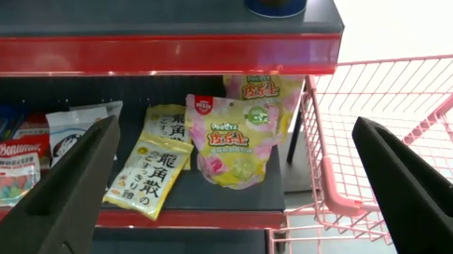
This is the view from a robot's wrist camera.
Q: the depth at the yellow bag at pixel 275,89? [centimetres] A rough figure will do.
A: I'd say 65 cm.
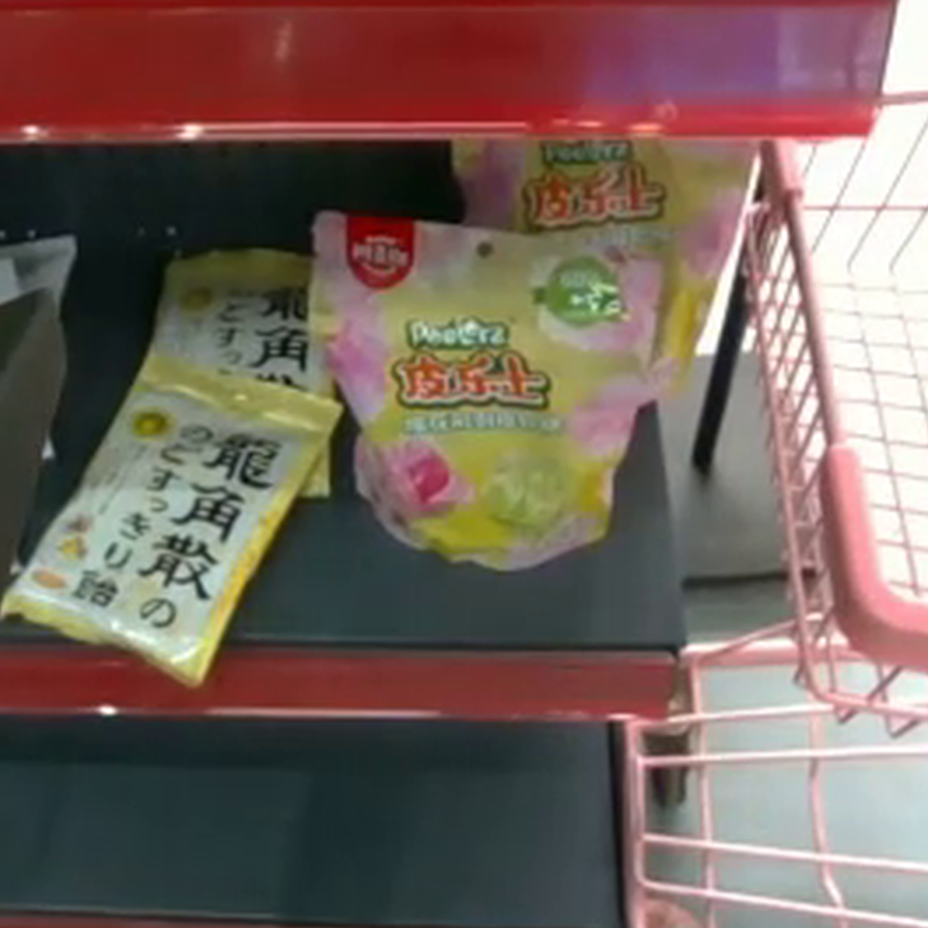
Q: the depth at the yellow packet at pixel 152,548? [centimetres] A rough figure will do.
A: I'd say 65 cm.
